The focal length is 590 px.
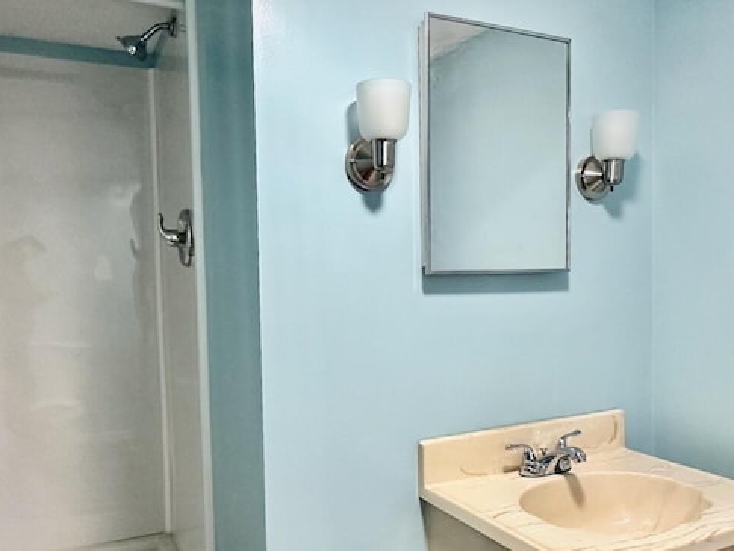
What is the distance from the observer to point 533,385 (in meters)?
1.54

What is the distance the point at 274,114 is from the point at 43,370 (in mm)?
1707

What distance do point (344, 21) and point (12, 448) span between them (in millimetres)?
2075

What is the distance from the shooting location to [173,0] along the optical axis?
5.93 feet

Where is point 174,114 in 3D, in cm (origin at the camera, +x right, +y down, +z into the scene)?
(-68, -57, 210)

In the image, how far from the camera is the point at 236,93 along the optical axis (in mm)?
1370

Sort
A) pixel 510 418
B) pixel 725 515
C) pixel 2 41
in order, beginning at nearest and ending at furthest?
1. pixel 725 515
2. pixel 510 418
3. pixel 2 41

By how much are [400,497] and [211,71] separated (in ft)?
3.95

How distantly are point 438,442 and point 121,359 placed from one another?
1.62 metres

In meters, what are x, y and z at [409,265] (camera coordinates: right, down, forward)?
(0.10, -0.02, 1.38)

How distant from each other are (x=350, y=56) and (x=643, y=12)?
0.94 meters

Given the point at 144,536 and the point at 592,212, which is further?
the point at 144,536

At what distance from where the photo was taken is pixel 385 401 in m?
1.35

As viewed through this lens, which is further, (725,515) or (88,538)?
(88,538)

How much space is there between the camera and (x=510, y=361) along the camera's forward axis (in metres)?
1.51

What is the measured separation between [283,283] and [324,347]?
0.17 metres

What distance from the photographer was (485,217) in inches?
58.0

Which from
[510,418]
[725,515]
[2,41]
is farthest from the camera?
[2,41]

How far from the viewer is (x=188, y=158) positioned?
1.87m

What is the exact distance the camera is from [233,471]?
1519 millimetres

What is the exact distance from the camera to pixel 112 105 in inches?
96.4

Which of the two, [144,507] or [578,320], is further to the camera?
[144,507]

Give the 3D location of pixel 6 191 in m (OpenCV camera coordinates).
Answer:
(-1.41, -0.33, 2.28)
